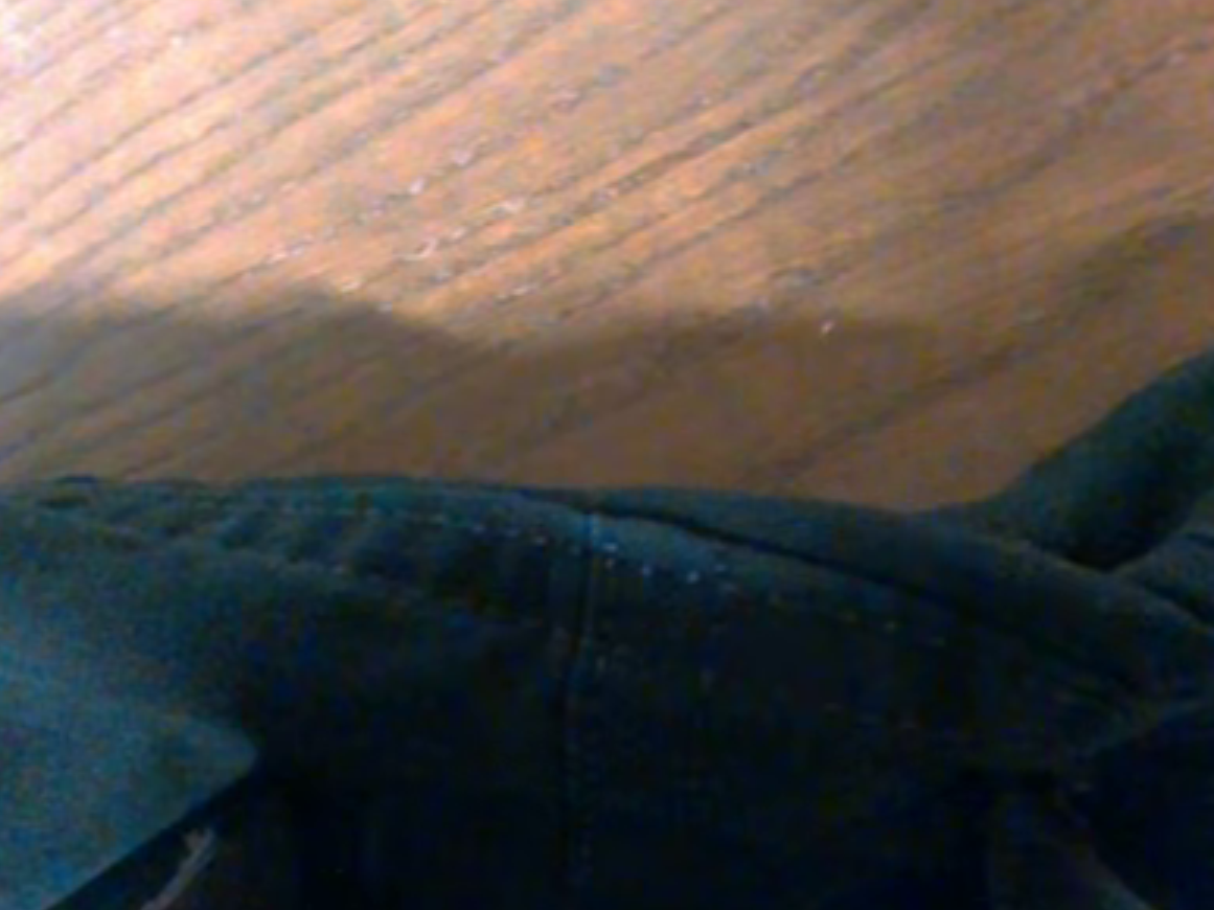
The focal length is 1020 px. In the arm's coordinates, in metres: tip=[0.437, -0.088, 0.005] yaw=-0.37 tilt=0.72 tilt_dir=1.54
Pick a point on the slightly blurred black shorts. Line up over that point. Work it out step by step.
Slightly blurred black shorts: pixel (735, 773)
Going straight down, the gripper lands at: (652, 850)
Error right in the image ≈ 0.009 m
Error up in the image ≈ 0.008 m
Image right, in the arm's axes = (cos(yaw), sin(yaw)) = (cos(-0.37), sin(-0.37)) = (0.932, -0.362)
Image up, in the arm's axes = (-sin(yaw), cos(yaw)) = (0.362, 0.932)
Move = error right × image right + error up × image up = 0.009 × (0.932, -0.362) + 0.008 × (0.362, 0.932) = (0.011, 0.004) m
Goal = tip + move = (0.437, -0.088) + (0.011, 0.004) = (0.448, -0.084) m
Distance to move = √(0.011² + 0.004²) = 0.012 m
Already lined up (within 0.02 m)? 0.012 < 0.02, so yes
